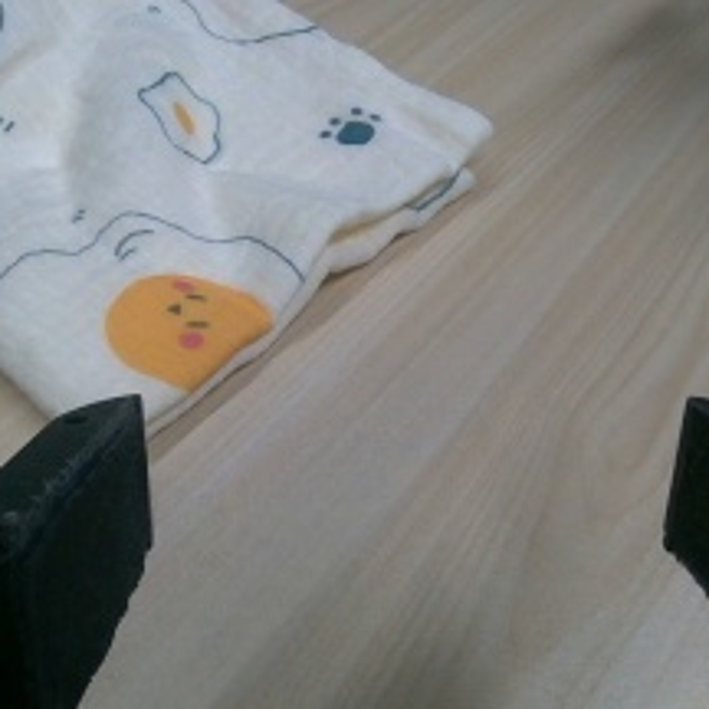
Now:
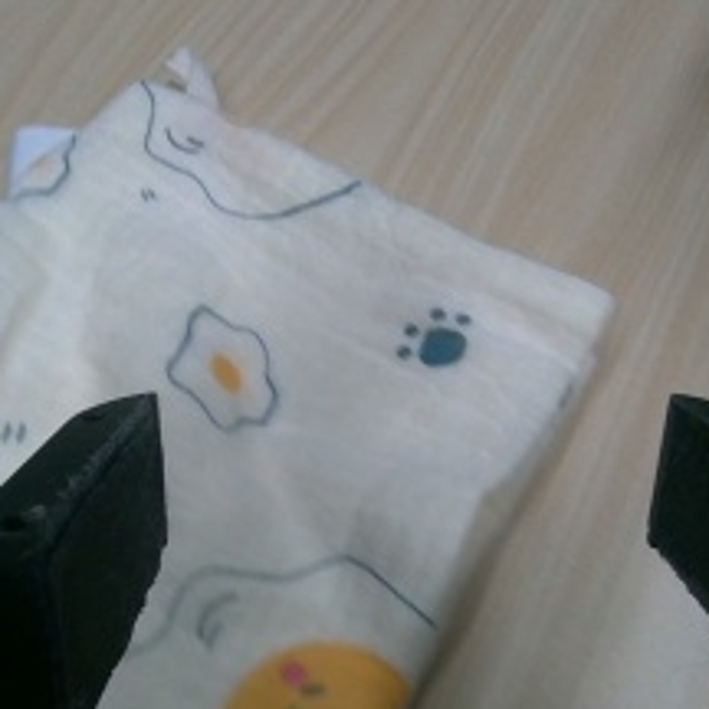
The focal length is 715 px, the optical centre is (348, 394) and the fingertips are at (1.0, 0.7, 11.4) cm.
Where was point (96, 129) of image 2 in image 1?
out of view
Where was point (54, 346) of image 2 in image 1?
[52, 78]
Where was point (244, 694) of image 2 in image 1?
[140, 287]
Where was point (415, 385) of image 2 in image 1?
[328, 153]
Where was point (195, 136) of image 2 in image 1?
out of view
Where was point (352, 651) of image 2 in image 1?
[235, 292]
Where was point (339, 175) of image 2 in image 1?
[304, 20]
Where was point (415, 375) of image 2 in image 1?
[330, 148]
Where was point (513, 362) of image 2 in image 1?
[407, 147]
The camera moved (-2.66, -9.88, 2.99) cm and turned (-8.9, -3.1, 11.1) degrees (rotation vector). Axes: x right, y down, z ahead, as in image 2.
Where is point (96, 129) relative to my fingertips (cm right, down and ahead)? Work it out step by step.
Same point in image 1: out of view, so can't triangulate
Depth ≈ 20.1 cm
Right of the camera = (x - centre x) * depth / focal length = (96 - 348) * 20.1 / 715 = -7.1 cm
Down from the camera = (y - centre y) * depth / focal length = (129 - 394) * 20.1 / 715 = -7.4 cm
From the fingertips = (right, down, depth) - fingertips = (-7.1, -7.4, 20.1) - (1.0, 0.7, 11.4) = (-8.1, -8.1, 8.7) cm
Between the fingers? no
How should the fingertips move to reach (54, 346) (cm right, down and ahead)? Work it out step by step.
Same point in image 1: (52, 78)
Lens distortion: small
Corrected for the turn = (52, 78) rotated by (8.9, 3.1, -11.1) degrees = (6, 10)
Disparity in y = 10 - 346 = -336 px
Pixels from centre = 10 - 394 = -384 px
Depth = (focal length * move down - pixels from centre * move ahead) / disparity = (715 * (-9.88) - (-384) * 2.99) / (-336) = (-7064.2 - (-1148.16)) / (-336) = -5916.04 / (-336) = 17.6 cm
Right of the camera = (x - centre x) * depth / focal length = (54 - 348) * 17.6 / 715 = -7.2 cm
Down from the camera = (y - centre y) * depth / focal length = (346 - 394) * 17.6 / 715 = -1.2 cm
From the fingertips = (right, down, depth) - fingertips = (-7.2, -1.2, 17.6) - (1.0, 0.7, 11.4) = (-8.2, -1.9, 6.2) cm
Between the fingers? no
